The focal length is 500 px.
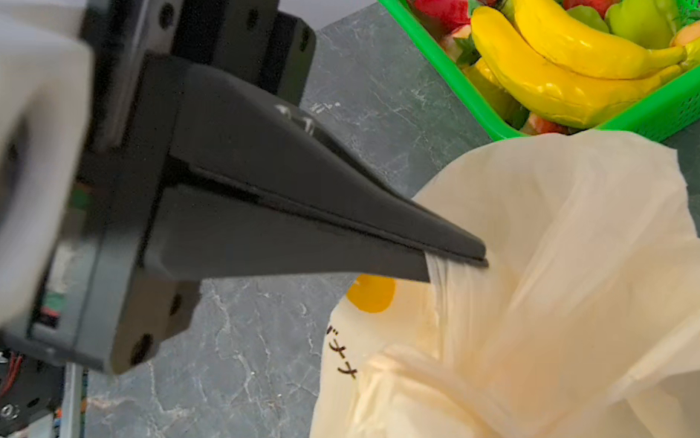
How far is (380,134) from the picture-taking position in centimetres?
54.5

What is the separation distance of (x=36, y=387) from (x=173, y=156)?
18.61 inches

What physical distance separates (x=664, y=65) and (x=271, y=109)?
345 mm

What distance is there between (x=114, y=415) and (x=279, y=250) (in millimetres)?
409

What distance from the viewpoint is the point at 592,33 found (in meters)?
0.351

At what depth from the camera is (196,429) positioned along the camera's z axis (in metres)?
0.427

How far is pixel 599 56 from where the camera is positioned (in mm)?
347

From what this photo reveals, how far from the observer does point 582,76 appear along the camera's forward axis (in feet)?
1.173

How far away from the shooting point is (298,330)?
443 millimetres

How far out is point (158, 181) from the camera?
12.2 centimetres

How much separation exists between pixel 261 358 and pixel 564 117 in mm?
308

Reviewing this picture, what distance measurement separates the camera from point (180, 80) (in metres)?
0.120

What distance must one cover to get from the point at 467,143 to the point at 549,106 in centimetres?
13.1

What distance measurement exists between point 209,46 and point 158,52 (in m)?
0.017

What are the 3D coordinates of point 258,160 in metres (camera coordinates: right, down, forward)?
(-0.020, -0.013, 0.122)

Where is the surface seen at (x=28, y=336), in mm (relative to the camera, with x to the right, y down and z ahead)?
(-71, 25, 132)

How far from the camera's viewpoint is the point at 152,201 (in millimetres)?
123

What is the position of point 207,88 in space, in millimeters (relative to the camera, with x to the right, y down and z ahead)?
(-30, -27, 120)
